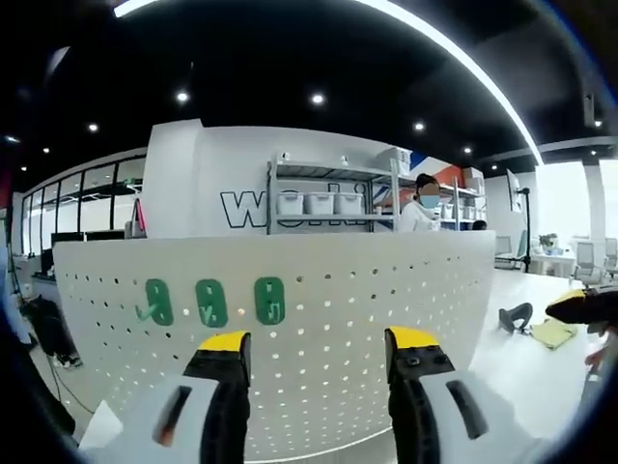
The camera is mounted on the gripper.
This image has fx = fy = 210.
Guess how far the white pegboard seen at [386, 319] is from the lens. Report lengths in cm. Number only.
20.5
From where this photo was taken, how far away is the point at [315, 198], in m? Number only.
2.120
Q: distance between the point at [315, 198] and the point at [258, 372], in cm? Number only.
202.8
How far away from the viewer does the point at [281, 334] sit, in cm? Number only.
17.1
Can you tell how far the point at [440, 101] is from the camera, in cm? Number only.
205.6
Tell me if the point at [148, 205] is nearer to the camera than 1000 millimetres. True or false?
False.
